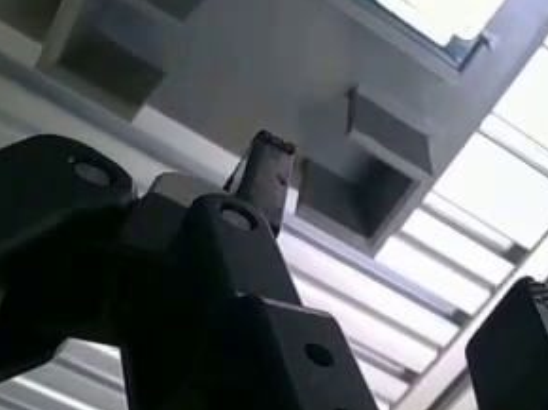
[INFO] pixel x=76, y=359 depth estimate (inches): 14.1
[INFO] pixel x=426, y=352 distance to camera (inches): 13.2
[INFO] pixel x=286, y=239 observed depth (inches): 12.4
